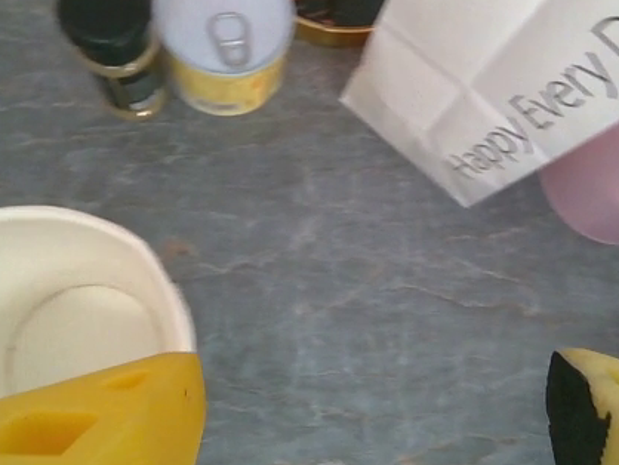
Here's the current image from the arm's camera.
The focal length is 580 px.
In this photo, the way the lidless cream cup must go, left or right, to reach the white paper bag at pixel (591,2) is right.
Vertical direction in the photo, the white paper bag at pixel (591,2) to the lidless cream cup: down.
